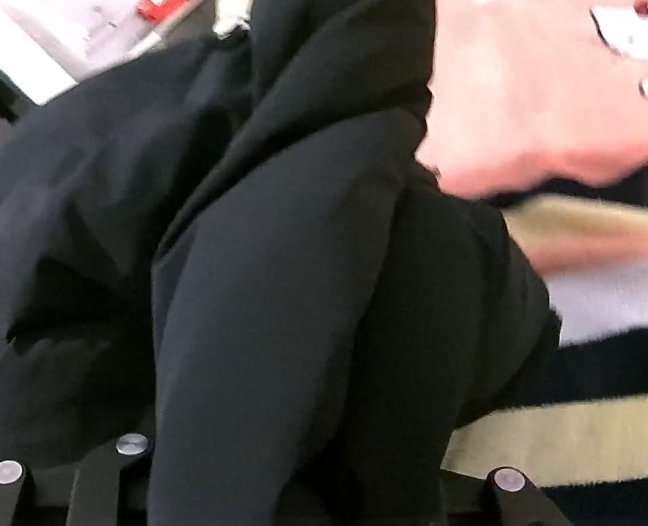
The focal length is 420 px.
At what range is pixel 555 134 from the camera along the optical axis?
0.283 metres

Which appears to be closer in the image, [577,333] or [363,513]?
[363,513]

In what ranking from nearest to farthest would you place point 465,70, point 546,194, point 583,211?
1. point 583,211
2. point 546,194
3. point 465,70

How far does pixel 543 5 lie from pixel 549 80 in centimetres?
17.9

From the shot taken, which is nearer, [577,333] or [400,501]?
[400,501]

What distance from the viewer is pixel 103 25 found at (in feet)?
3.696

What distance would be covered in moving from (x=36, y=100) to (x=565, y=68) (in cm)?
154.2

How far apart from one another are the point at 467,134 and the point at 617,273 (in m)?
0.194

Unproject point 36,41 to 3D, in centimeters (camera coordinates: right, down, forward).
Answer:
(-87.6, -71.4, 94.1)

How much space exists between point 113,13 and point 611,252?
5.230 feet

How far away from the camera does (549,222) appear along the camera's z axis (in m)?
0.239

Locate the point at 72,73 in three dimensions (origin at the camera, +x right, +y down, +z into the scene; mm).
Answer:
(-791, -623, 1065)

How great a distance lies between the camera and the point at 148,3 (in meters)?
1.220

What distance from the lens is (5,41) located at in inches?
36.23

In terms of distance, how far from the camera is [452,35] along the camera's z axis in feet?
1.476

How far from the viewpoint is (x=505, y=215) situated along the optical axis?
0.267 metres

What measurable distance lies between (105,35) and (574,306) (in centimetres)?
153.5

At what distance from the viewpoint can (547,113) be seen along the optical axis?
29.9cm

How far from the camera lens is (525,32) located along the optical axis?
377mm

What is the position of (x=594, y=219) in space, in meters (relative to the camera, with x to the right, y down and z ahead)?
(0.168, -0.026, 0.215)

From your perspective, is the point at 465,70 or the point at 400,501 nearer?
the point at 400,501

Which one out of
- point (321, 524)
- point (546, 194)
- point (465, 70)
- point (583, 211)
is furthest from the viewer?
point (465, 70)

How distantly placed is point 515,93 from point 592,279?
21.0cm
